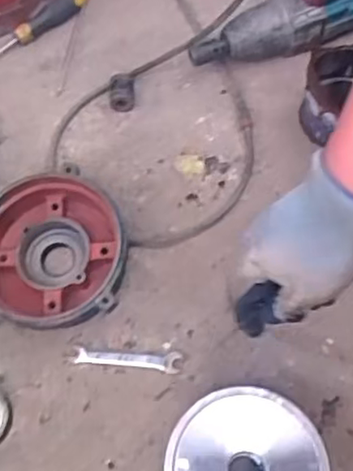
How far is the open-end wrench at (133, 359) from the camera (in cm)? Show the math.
Edges: (71, 358), (182, 363)
Actual size parallel to the image plane ≈ 11.3 cm
Size in pixels = √((182 - 71)² + (363 - 358)²) = 111 px
Focal length ≈ 630 px
Distance from the camera = focal length × actual size / size in pixels = 630 × 11.3 / 111 = 64.1 cm
